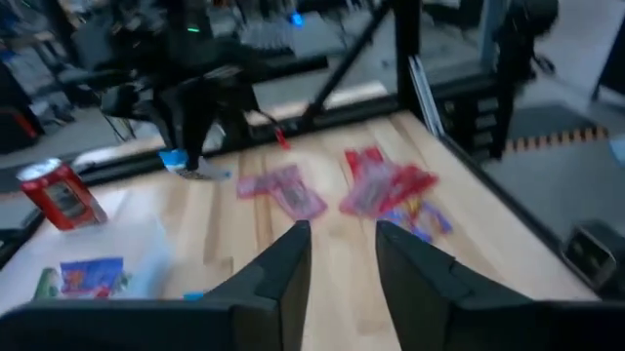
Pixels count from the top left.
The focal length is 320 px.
In the approach direction, what's the distance between the fingertips and the purple-blue packet at (90,276) in cm?
~23.4 centimeters
how much to nudge the hand left or right for the purple-blue packet at (90,276)
Measure in cm.
29.7 centimeters to the left
vertical gripper-frame offset to the purple-blue packet at (90,276) in cm?
19.7 centimeters down
